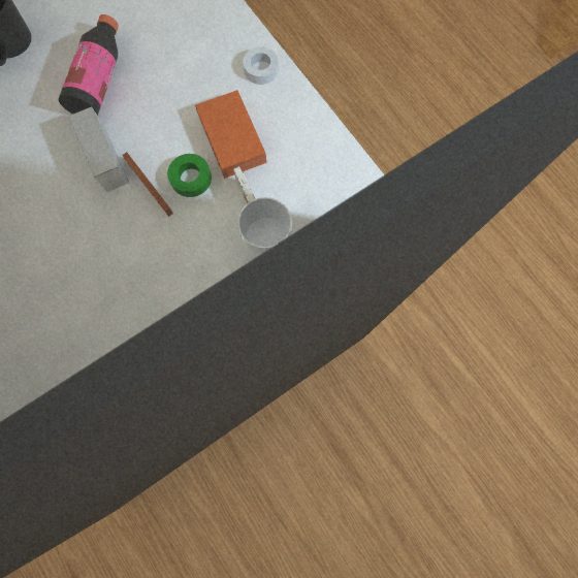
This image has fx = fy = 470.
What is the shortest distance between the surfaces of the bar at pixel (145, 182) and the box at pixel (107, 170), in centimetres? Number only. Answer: 1
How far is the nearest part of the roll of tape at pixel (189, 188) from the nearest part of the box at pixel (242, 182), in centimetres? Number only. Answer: 4
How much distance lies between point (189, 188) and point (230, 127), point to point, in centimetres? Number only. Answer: 11
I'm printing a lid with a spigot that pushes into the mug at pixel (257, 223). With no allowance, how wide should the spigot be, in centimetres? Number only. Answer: 7
